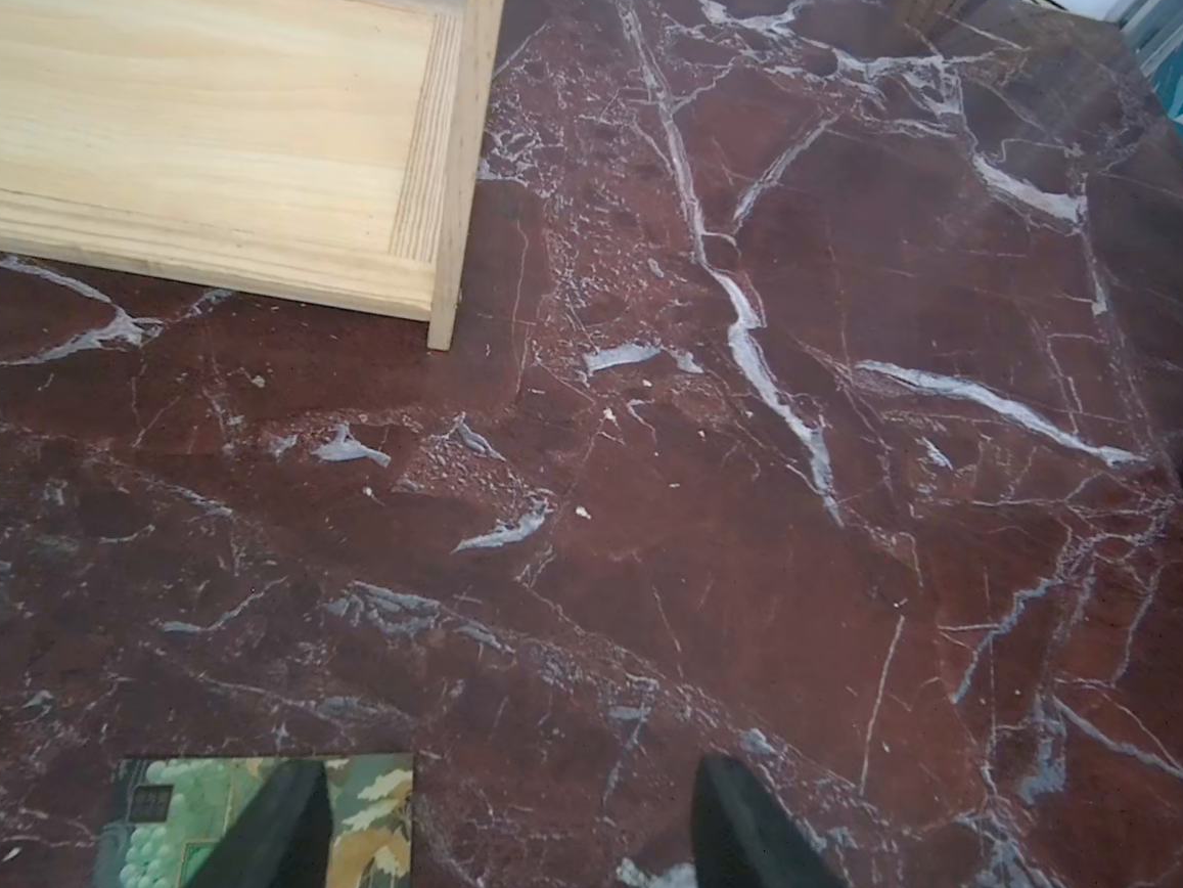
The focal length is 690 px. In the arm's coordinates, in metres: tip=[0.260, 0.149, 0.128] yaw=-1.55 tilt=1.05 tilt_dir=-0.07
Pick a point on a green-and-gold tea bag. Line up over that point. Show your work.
Green-and-gold tea bag: at (146, 858)
Going straight down, the gripper lands at: (446, 839)
Offset right in the picture: about -0.077 m
Offset up in the picture: about -0.004 m
Picture right, in the arm's axes = (cos(yaw), sin(yaw)) = (cos(-1.55), sin(-1.55)) = (0.021, -1.000)
Picture up, in the arm's axes = (-sin(yaw), cos(yaw)) = (1.000, 0.021)
Move = offset right * picture right + offset up * picture up = -0.077 * (0.021, -1.000) + (-0.004) * (1.000, 0.021) = (-0.006, 0.077) m
Goal = tip + move = (0.260, 0.149) + (-0.006, 0.077) = (0.254, 0.226) m
Length of the move = sqrt((-0.006)^2 + 0.077^2) = 0.077 m
Lined up before the move (within 0.02 m)? 0.077 >= 0.02, so no
